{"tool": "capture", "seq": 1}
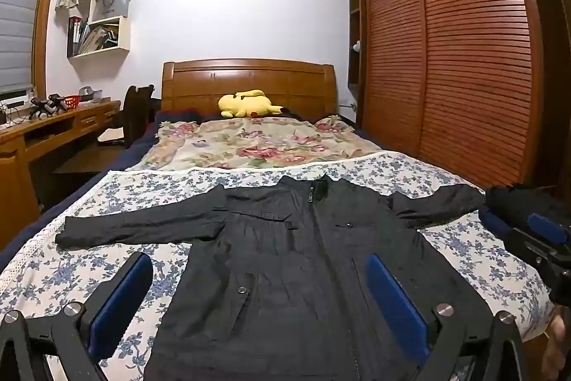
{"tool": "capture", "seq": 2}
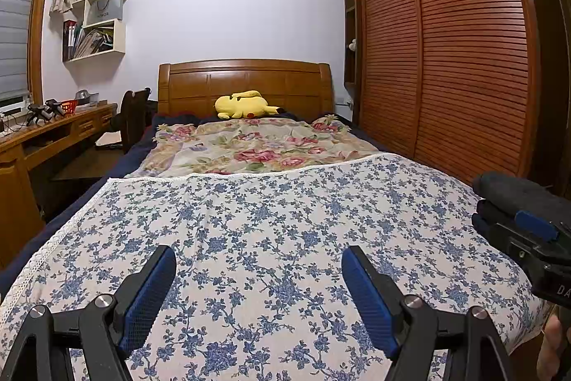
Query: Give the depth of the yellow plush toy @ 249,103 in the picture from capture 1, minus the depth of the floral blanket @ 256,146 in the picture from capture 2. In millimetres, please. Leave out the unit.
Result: 440
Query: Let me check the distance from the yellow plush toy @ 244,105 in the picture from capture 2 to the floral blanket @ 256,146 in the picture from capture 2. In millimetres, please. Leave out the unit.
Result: 586
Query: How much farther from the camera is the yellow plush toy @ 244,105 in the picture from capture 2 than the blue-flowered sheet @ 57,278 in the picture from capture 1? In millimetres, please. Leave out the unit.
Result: 1418
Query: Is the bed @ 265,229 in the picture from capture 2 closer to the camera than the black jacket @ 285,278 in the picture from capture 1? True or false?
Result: False.
